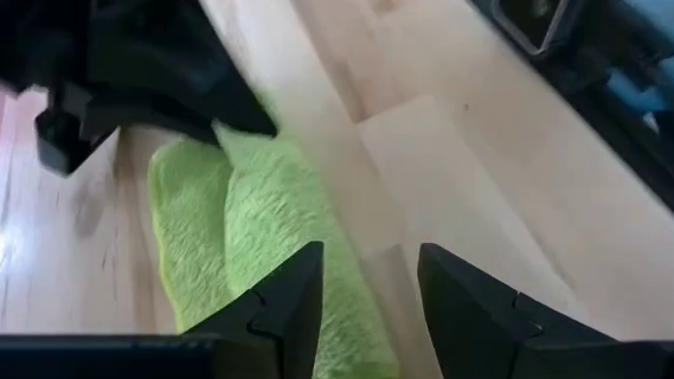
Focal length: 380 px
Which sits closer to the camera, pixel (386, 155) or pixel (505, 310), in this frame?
Pixel (505, 310)

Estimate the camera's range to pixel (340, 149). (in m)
0.194 m

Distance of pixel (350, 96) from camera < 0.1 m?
No

